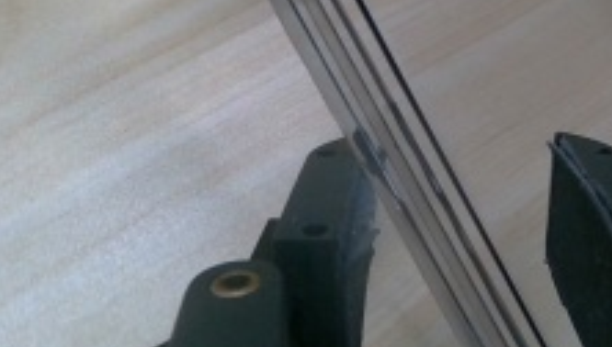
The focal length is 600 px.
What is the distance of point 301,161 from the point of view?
5.18 inches

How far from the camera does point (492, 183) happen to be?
140 mm

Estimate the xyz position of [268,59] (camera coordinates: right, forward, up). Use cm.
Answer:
(-0.8, 14.1, 2.7)

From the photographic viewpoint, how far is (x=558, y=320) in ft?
0.404

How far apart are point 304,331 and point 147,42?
8.4 centimetres

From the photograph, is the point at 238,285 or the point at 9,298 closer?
the point at 238,285

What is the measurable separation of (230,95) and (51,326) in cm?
5.6

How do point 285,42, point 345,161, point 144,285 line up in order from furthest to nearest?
point 285,42 → point 144,285 → point 345,161

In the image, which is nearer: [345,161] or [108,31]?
[345,161]

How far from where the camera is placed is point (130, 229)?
120 mm

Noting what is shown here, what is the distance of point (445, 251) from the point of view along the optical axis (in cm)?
10.4

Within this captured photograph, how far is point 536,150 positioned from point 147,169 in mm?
96

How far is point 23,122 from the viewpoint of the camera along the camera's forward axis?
4.82 inches

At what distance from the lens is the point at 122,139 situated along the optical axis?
126 millimetres

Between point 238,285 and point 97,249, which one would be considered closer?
point 238,285

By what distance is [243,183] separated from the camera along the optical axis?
0.129 metres

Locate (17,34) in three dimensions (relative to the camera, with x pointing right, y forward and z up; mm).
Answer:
(-57, 128, 28)

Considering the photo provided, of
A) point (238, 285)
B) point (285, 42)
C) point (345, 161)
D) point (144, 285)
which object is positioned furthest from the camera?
point (285, 42)

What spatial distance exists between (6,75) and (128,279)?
47 millimetres

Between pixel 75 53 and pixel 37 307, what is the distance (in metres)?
0.051

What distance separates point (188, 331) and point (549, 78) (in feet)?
0.443

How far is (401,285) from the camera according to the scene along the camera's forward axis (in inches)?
4.65

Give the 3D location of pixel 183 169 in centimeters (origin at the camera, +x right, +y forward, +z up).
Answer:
(-2.4, 12.7, 0.1)
